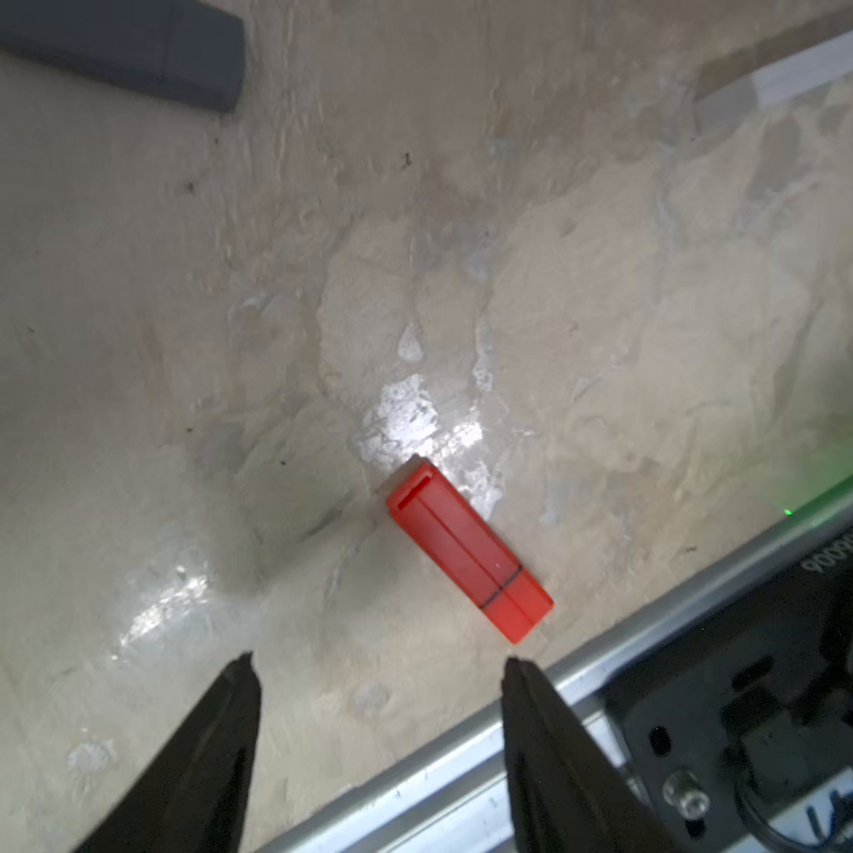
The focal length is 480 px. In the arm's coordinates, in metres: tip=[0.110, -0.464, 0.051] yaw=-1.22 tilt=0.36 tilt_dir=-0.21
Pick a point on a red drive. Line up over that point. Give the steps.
Red drive: at (428, 507)
Where the gripper would land: (362, 589)
Gap right in the image ≈ 0.016 m
Gap up in the image ≈ 0.022 m
Image right, in the arm's axes = (cos(yaw), sin(yaw)) = (cos(-1.22), sin(-1.22)) = (0.344, -0.939)
Image up, in the arm's axes = (-sin(yaw), cos(yaw)) = (0.939, 0.344)
Move = gap right · image right + gap up · image up = 0.016 · (0.344, -0.939) + 0.022 · (0.939, 0.344) = (0.026, -0.007) m
Goal = tip + move = (0.110, -0.464) + (0.026, -0.007) = (0.136, -0.471) m
Distance to move = √(0.026² + (-0.007)²) = 0.027 m
Lined up to begin with (within 0.02 m)? 0.027 ≥ 0.02, so no
